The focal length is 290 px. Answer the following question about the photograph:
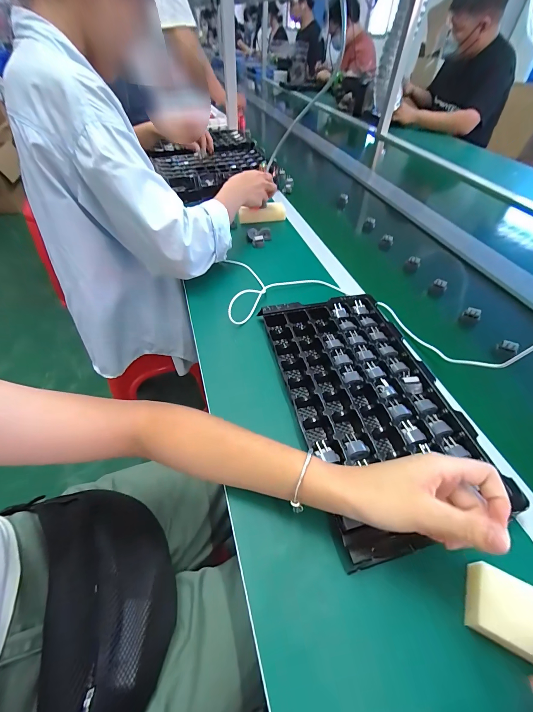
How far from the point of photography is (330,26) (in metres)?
1.49

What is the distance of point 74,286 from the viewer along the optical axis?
2.066 ft

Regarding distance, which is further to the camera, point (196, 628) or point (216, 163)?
point (216, 163)

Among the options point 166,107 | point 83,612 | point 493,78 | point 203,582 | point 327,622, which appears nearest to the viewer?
point 327,622

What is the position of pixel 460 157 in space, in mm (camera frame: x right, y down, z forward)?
(796, -815, 1207)

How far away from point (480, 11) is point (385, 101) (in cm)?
41.6

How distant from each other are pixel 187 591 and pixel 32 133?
69.8 cm

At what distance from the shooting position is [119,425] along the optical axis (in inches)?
12.18

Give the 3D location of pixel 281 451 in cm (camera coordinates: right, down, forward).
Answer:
(1.5, 9.4, 29.2)

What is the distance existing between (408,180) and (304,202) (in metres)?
0.61

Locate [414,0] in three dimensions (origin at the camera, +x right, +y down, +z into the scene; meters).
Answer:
(0.478, -1.144, 0.946)

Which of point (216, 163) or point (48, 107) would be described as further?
point (216, 163)

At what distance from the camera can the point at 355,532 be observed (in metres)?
0.28

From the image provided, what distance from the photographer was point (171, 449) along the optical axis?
0.31 meters

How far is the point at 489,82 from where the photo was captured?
47.80 inches

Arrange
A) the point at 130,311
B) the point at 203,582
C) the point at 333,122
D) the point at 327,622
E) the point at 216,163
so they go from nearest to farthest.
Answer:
the point at 327,622 → the point at 203,582 → the point at 130,311 → the point at 216,163 → the point at 333,122

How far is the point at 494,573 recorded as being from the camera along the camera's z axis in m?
0.26

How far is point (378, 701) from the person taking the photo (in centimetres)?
22.5

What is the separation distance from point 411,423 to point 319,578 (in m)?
0.20

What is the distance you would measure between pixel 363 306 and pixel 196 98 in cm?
165.7

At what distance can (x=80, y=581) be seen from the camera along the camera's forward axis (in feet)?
1.07

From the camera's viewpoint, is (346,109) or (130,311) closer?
(130,311)

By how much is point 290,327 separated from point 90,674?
0.45 metres
